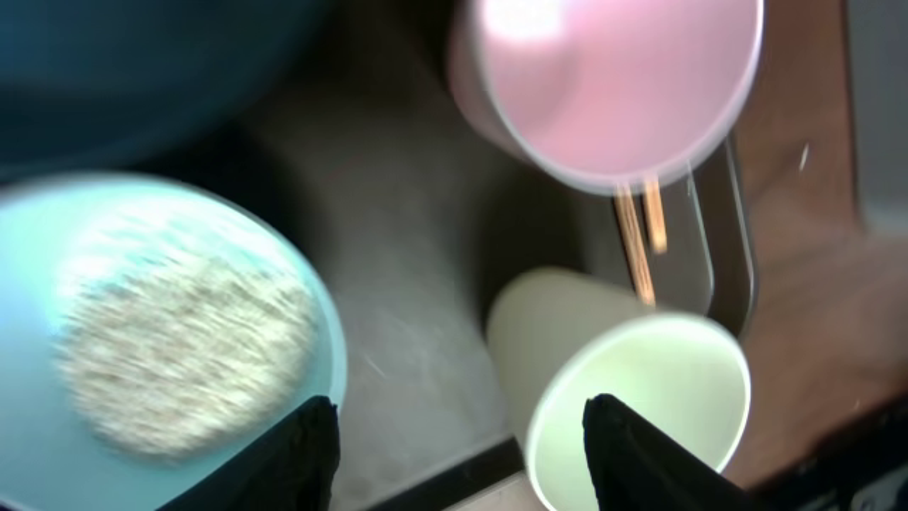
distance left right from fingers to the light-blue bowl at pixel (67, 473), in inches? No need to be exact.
Left: 5in
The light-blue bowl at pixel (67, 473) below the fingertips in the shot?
Yes
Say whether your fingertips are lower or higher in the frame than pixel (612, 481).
Higher
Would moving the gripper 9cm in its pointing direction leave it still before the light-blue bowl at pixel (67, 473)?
No
